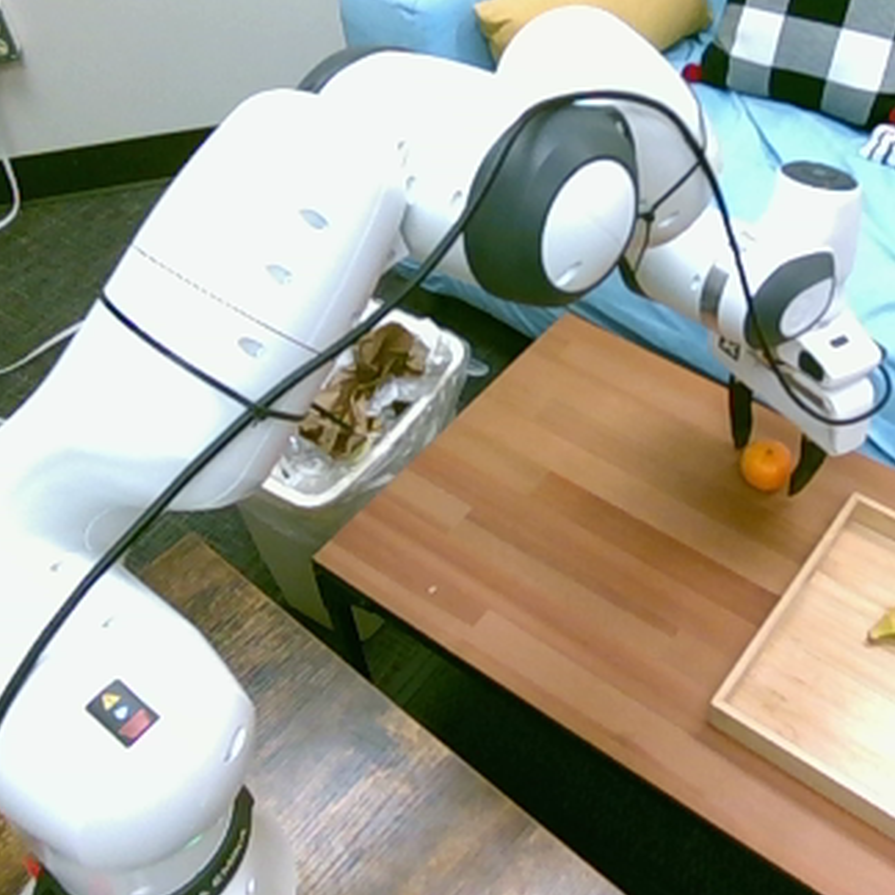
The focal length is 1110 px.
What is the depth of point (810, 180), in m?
0.94
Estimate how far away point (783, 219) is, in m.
0.93
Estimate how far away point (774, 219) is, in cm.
93.2
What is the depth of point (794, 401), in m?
1.08
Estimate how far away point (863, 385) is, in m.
1.02
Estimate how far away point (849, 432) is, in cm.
103.4
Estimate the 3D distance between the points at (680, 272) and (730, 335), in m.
0.07
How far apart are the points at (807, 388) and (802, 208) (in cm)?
19.7
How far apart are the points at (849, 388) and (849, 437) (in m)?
0.05
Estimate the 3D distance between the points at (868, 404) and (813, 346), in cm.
8.0
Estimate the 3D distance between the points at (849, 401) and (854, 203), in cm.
18.3
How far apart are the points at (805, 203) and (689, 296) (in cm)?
12.4
